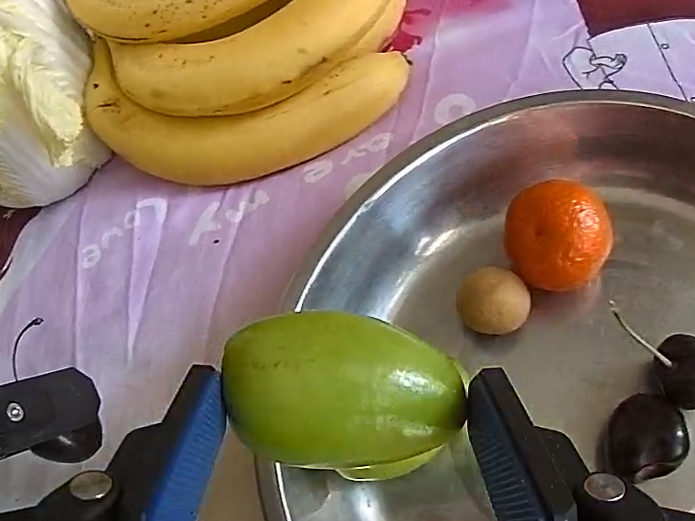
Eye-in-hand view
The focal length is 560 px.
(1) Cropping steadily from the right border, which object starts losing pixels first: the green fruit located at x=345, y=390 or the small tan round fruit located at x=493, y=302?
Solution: The small tan round fruit.
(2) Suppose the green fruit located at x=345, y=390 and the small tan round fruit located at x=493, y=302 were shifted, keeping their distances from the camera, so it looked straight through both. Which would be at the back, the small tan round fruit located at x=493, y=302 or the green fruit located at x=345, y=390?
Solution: The small tan round fruit.
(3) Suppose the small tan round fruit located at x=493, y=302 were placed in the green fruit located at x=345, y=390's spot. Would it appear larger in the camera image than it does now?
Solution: Yes.
